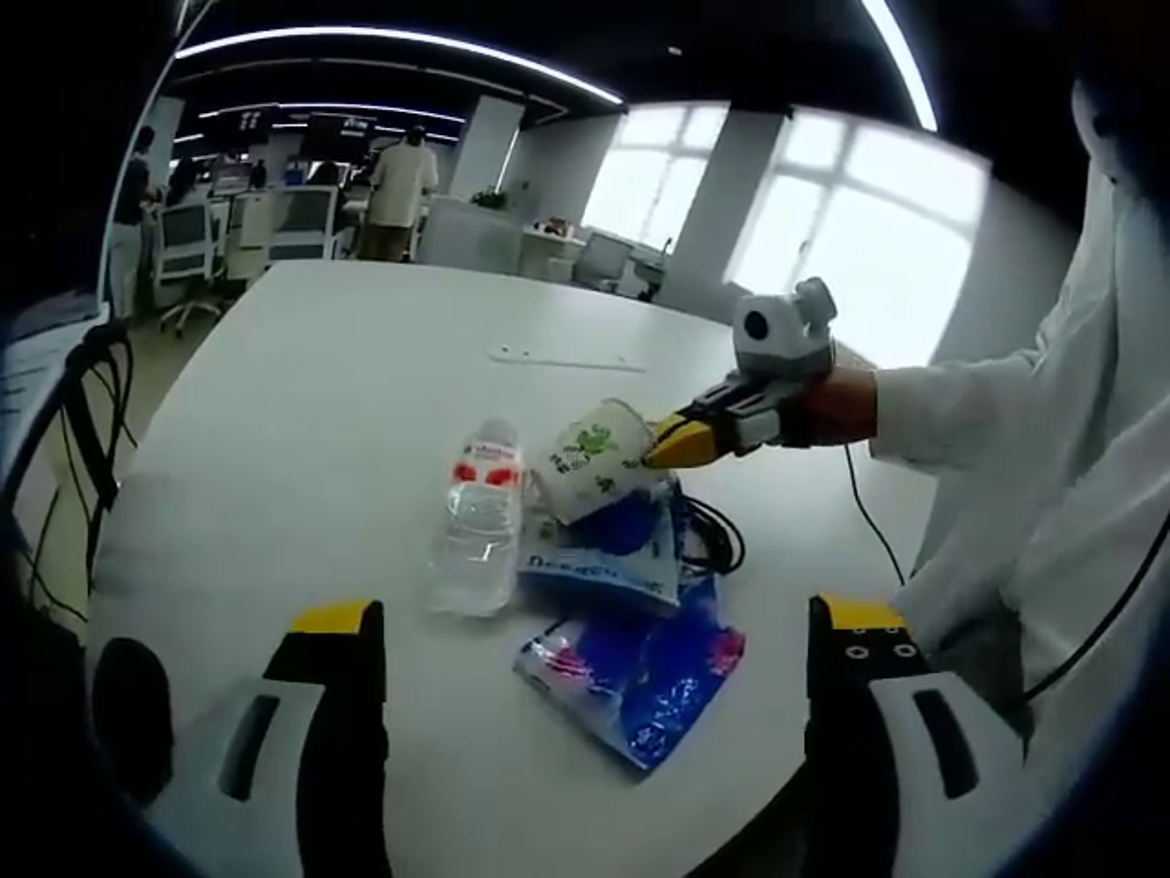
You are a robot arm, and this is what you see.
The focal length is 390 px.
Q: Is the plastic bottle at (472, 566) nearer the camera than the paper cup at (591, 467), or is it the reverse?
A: the plastic bottle
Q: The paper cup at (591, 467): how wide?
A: 0.061m
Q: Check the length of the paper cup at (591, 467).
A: 0.086m
